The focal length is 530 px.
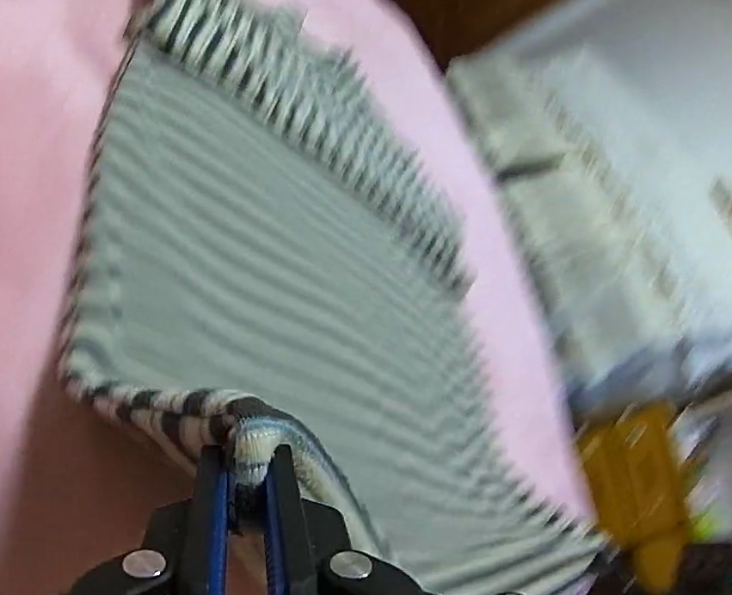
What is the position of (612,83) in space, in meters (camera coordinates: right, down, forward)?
(1.104, -0.899, 1.983)

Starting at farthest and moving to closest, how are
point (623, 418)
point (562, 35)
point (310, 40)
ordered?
point (562, 35) → point (623, 418) → point (310, 40)

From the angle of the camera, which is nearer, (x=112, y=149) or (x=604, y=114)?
(x=112, y=149)

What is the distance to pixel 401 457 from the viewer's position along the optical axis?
330 millimetres

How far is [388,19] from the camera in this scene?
1.363 metres

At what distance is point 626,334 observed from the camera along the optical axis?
132.7 cm

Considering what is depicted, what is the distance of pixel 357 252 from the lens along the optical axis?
1.352 feet

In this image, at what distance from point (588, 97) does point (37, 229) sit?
2204 mm

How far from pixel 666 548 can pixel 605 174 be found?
1157 mm

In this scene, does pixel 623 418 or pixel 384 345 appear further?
pixel 623 418

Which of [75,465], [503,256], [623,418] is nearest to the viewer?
[75,465]

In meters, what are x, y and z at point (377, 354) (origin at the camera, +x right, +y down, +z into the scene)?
(0.008, 0.038, 0.360)

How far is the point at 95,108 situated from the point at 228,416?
20.6 cm

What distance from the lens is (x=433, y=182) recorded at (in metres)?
0.696

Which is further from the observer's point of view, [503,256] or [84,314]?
[503,256]

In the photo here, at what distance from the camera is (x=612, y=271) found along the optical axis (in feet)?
4.680

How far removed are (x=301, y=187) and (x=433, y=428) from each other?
20.0 centimetres

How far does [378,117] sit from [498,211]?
0.499 meters

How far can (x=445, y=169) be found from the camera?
2.659 ft

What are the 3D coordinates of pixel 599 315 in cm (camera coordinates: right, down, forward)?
(66.3, 4.0, 139.6)

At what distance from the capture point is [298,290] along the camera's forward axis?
31.7 cm

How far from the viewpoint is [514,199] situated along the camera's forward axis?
1694 millimetres

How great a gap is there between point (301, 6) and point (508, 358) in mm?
546
